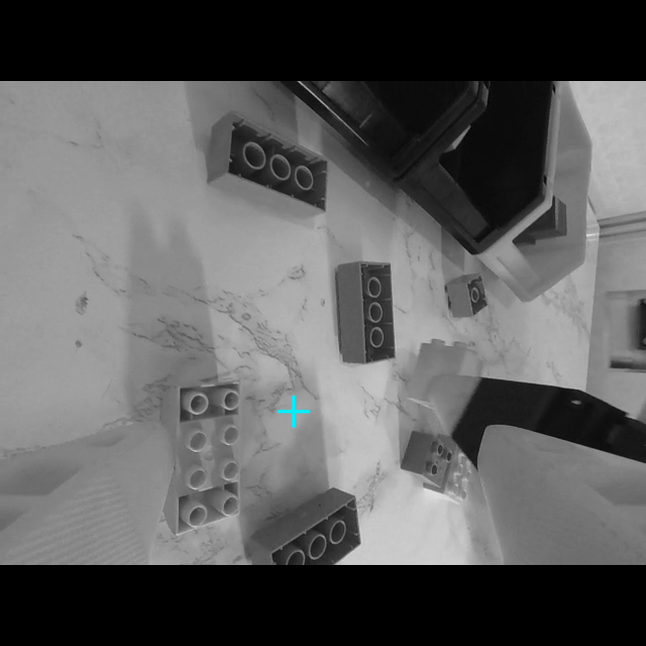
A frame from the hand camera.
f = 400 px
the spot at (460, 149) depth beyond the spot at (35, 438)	22.6 centimeters
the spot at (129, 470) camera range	7.7 centimeters
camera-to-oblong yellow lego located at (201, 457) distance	17.4 centimeters
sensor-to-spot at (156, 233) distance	18.2 centimeters
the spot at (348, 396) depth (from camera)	26.6 centimeters
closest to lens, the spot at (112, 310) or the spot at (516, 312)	The spot at (112, 310)
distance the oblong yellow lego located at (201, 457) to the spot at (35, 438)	6.4 centimeters
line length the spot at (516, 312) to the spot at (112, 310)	43.8 centimeters
